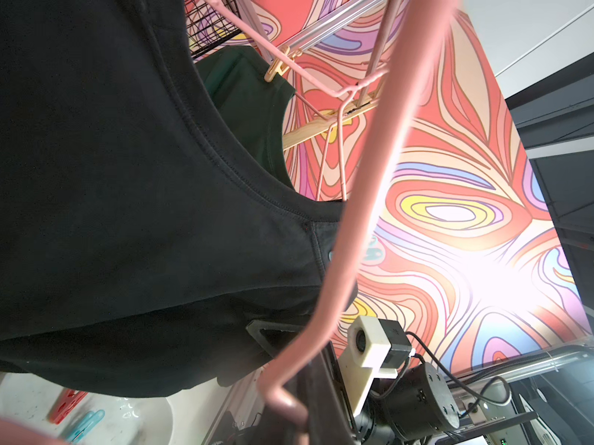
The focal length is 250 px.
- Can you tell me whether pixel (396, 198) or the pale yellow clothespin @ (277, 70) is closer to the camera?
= pale yellow clothespin @ (277, 70)
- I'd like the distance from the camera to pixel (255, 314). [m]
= 0.286
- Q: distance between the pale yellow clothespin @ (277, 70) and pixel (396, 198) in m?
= 0.459
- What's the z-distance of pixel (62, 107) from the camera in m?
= 0.164
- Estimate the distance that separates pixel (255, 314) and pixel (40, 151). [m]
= 0.228
